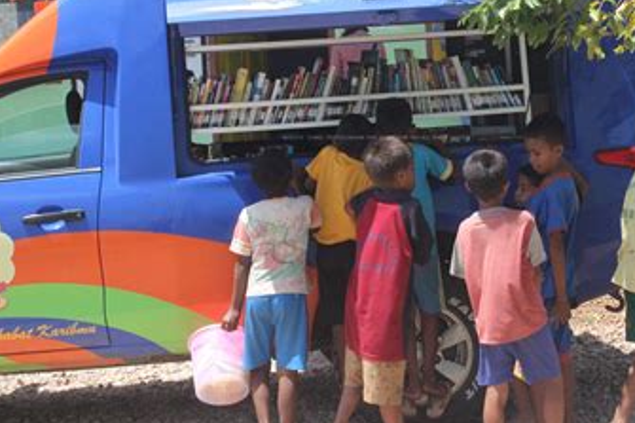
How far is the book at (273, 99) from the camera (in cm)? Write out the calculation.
Edge pixels: (281, 78), (266, 125)
Physical size ≈ 23.3 cm
Size in pixels = √((281 − 266)² + (125 − 78)²) = 49 px
Focal length ≈ 1060 px
Depth = focal length × physical size ÷ size in pixels = 1060 × 23.3 ÷ 49 = 504.0 cm
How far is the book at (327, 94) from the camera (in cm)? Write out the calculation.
Edge pixels: (333, 66), (317, 121)
Physical size ≈ 27.6 cm
Size in pixels = √((333 − 317)² + (121 − 66)²) = 57 px
Depth = focal length × physical size ÷ size in pixels = 1060 × 27.6 ÷ 57 = 513.3 cm
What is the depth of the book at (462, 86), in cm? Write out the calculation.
Edge pixels: (453, 56), (472, 110)
Physical size ≈ 28.0 cm
Size in pixels = √((472 − 453)² + (110 − 56)²) = 57 px
Depth = focal length × physical size ÷ size in pixels = 1060 × 28.0 ÷ 57 = 520.7 cm
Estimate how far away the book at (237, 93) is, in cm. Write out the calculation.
Edge pixels: (242, 67), (235, 125)
Physical size ≈ 28.0 cm
Size in pixels = √((242 − 235)² + (125 − 67)²) = 58 px
Depth = focal length × physical size ÷ size in pixels = 1060 × 28.0 ÷ 58 = 511.7 cm
